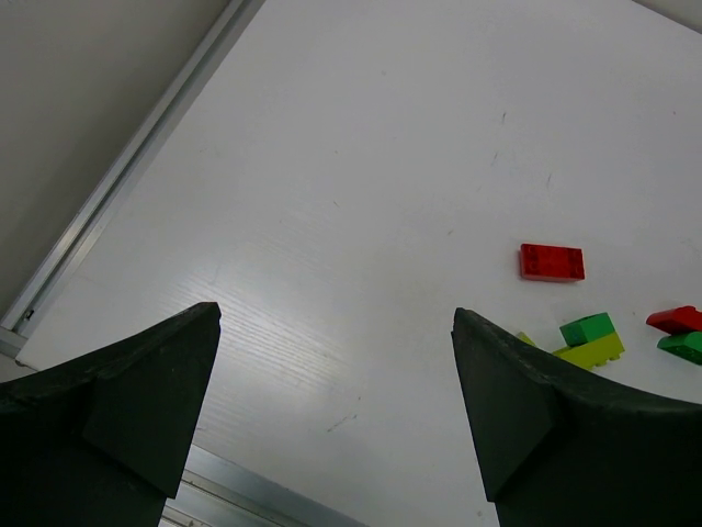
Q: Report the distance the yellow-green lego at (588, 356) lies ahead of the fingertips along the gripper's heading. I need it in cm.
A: The yellow-green lego at (588, 356): 10.1 centimetres.
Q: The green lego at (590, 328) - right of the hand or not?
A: Yes
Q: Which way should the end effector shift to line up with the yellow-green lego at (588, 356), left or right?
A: Looks like right.
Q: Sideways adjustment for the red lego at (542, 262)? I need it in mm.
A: My estimate is 189 millimetres to the right.
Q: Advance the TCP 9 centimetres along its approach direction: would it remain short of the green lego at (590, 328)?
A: Yes
